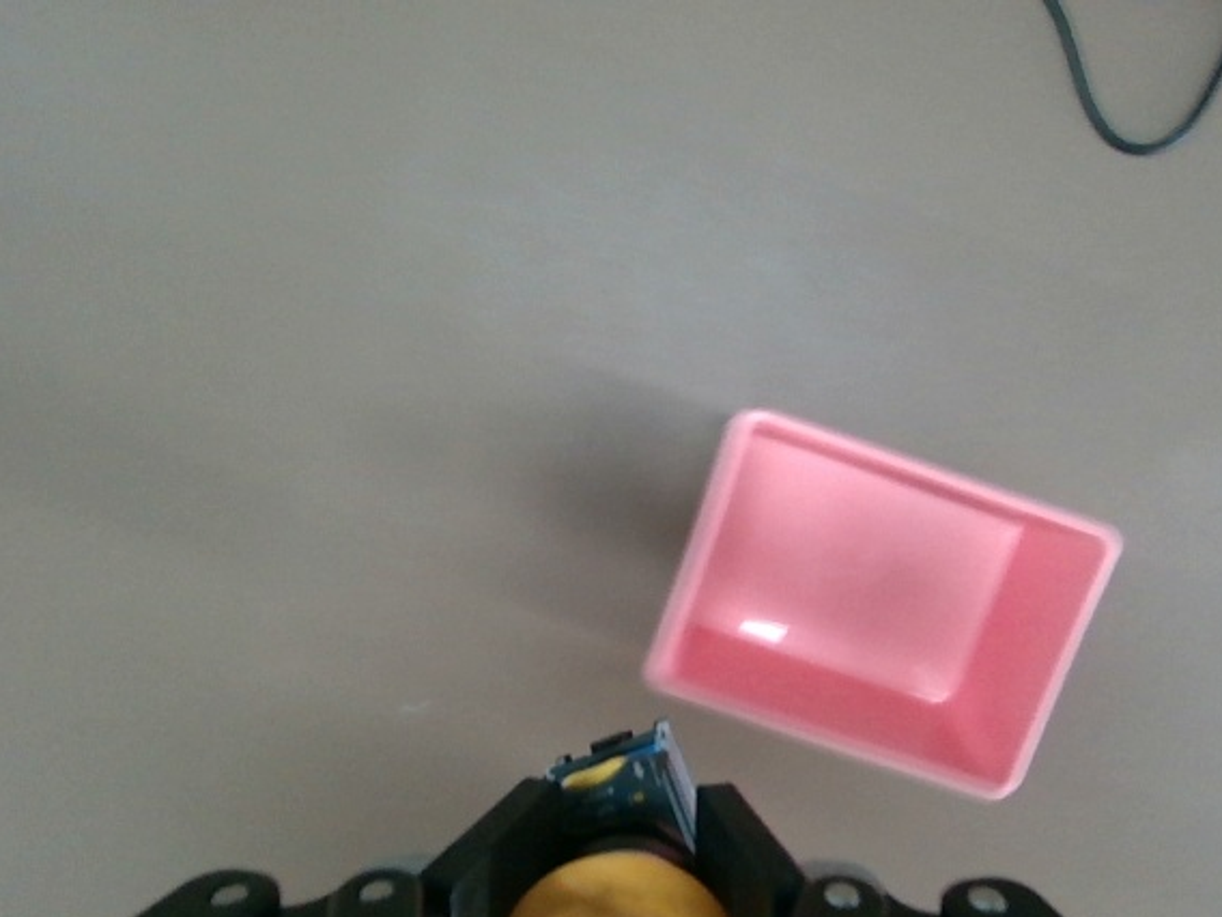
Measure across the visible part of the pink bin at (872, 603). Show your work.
Actual size ≈ 14.7 cm
Edges: (690, 541), (1066, 671)
Size in the image = √((1066 − 690)² + (671 − 541)²) = 398 px
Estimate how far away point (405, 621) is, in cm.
38.0
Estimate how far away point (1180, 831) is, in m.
0.386
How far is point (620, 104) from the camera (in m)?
0.342
